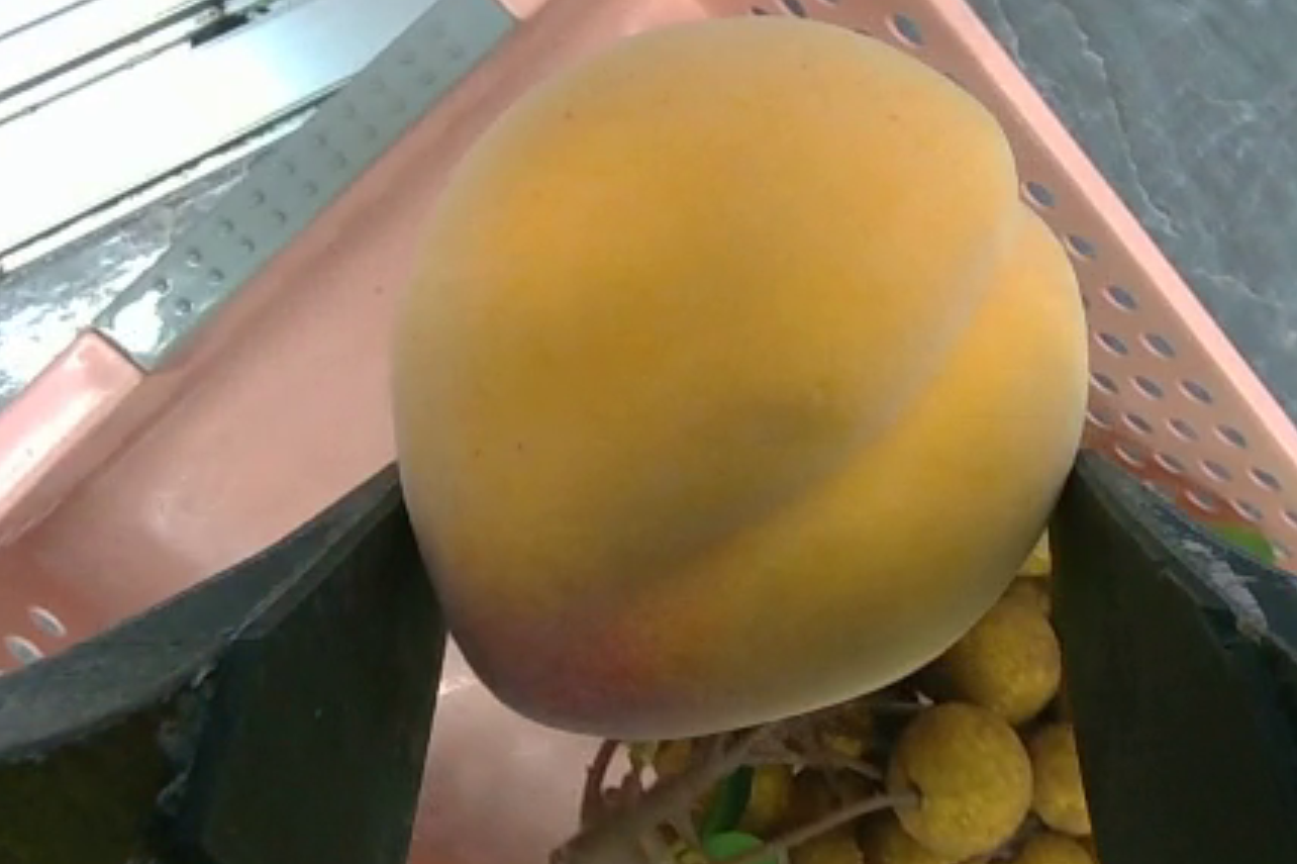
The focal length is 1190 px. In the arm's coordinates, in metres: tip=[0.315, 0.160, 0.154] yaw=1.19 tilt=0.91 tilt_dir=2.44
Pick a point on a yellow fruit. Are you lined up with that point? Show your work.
Yellow fruit: at (740, 341)
Going straight down, the gripper lands at: (751, 477)
Gap right in the image ≈ -0.018 m
Gap up in the image ≈ 0.020 m
Image right, in the arm's axes = (cos(yaw), sin(yaw)) = (cos(1.19), sin(1.19)) = (0.372, 0.928)
Image up, in the arm's axes = (-sin(yaw), cos(yaw)) = (-0.928, 0.372)
Move = gap right · image right + gap up · image up = -0.018 · (0.372, 0.928) + 0.020 · (-0.928, 0.372) = (-0.025, -0.009) m
Goal = tip + move = (0.315, 0.160) + (-0.025, -0.009) = (0.290, 0.151) m
Distance to move = √((-0.025)² + (-0.009)²) = 0.027 m
Lined up (within 0.02 m)? 0.027 ≥ 0.02, so no
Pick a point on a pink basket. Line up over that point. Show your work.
Pink basket: at (122, 480)
Going straight down, the gripper lands at: (751, 477)
Gap right in the image ≈ -0.089 m
Gap up in the image ≈ -0.015 m
Image right, in the arm's axes = (cos(yaw), sin(yaw)) = (cos(1.19), sin(1.19)) = (0.372, 0.928)
Image up, in the arm's axes = (-sin(yaw), cos(yaw)) = (-0.928, 0.372)
Move = gap right · image right + gap up · image up = -0.089 · (0.372, 0.928) + (-0.015) · (-0.928, 0.372) = (-0.019, -0.088) m
Goal = tip + move = (0.315, 0.160) + (-0.019, -0.088) = (0.296, 0.072) m
Distance to move = √((-0.019)² + (-0.088)²) = 0.090 m
Lined up before moving (within 0.02 m)? 0.090 ≥ 0.02, so no
